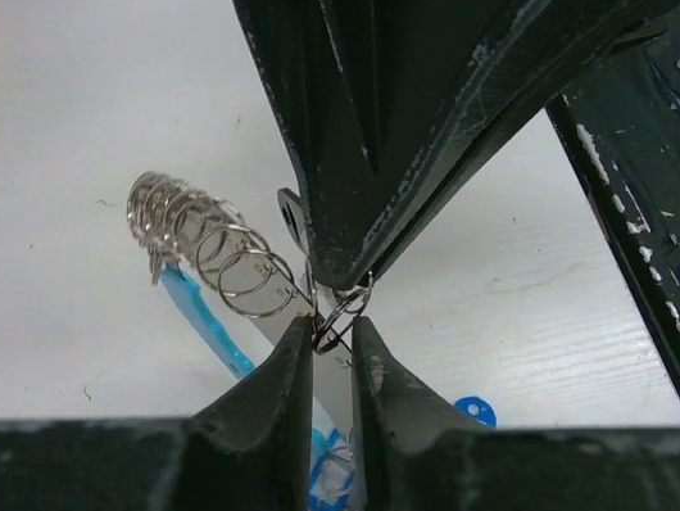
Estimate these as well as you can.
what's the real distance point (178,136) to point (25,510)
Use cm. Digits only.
36.8
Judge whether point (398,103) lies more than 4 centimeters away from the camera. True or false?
True
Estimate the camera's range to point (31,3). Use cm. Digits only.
49.2
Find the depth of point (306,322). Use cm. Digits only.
13.6
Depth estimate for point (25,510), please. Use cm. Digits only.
3.0
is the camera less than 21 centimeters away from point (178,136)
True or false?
False
